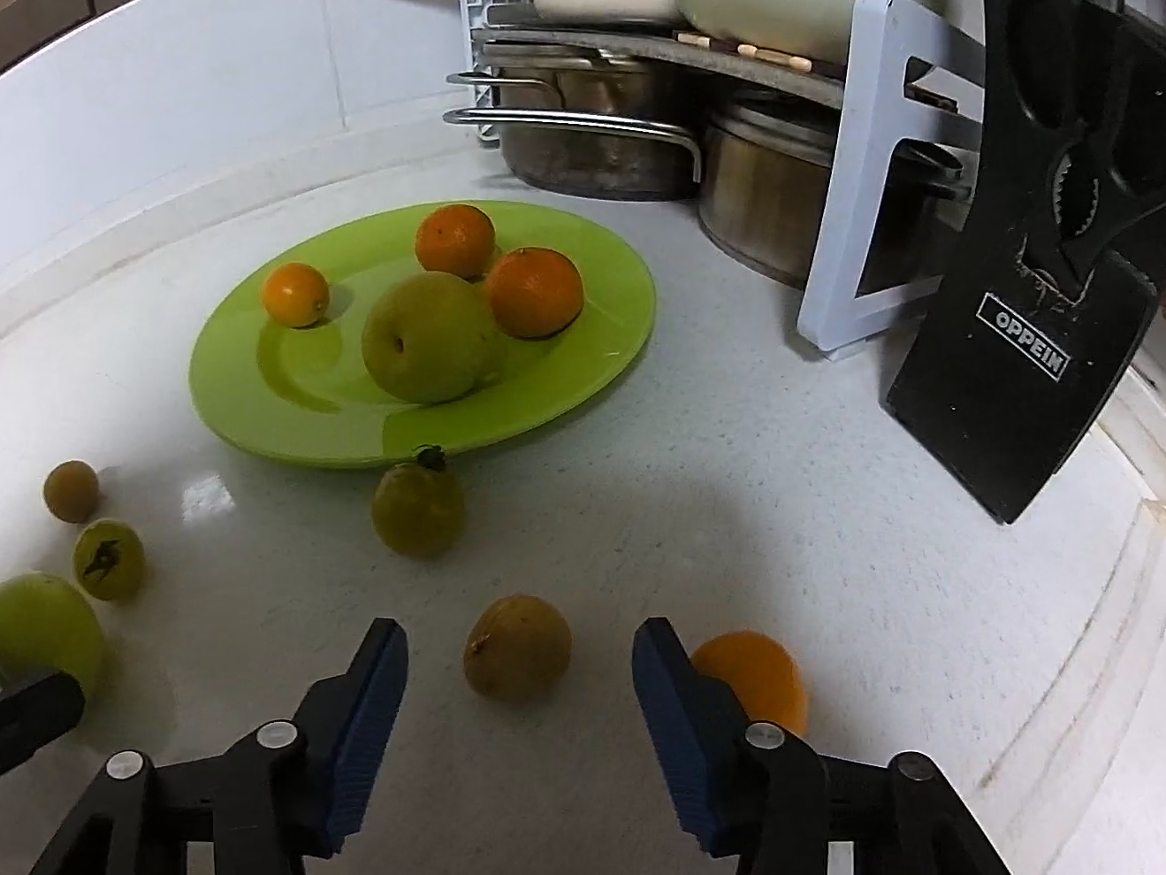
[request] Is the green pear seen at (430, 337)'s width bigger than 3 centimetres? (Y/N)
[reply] Y.
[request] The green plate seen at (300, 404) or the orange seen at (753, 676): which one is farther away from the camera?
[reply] The green plate.
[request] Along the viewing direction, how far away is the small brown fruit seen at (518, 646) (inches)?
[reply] 5.0 inches.
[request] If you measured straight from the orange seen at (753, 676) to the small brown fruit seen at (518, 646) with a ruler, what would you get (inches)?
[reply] 2.2 inches.
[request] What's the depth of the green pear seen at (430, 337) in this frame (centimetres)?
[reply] 17.7 centimetres.
